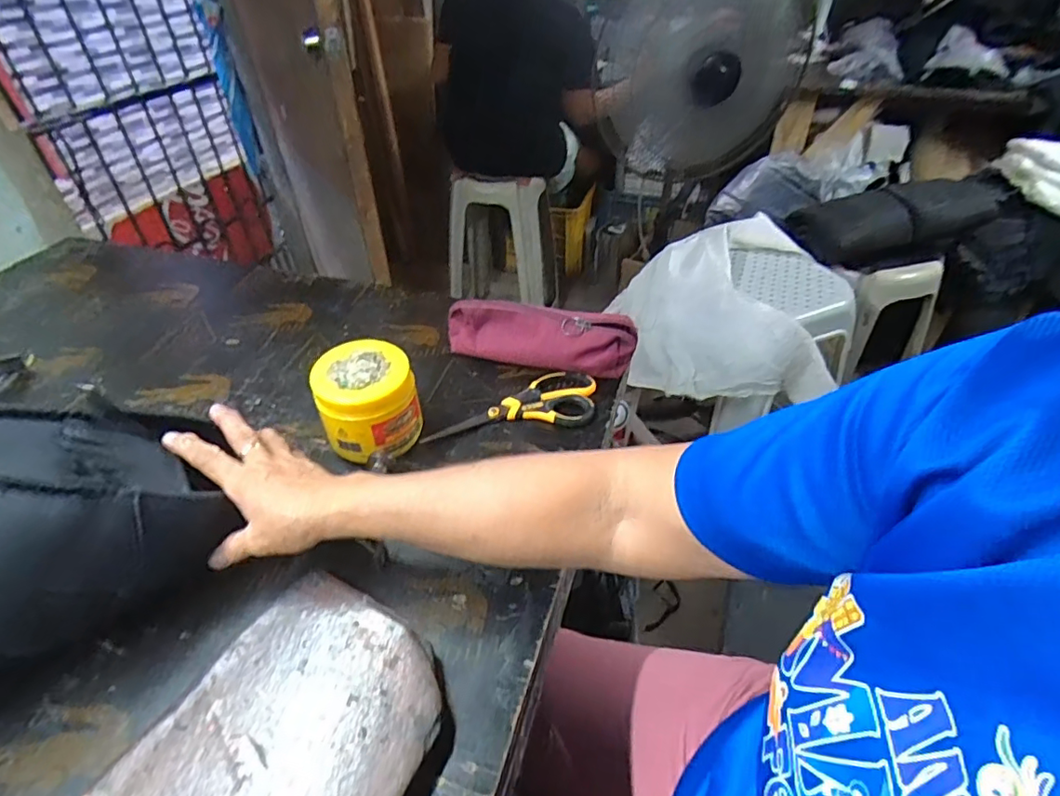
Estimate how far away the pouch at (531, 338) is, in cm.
67.2
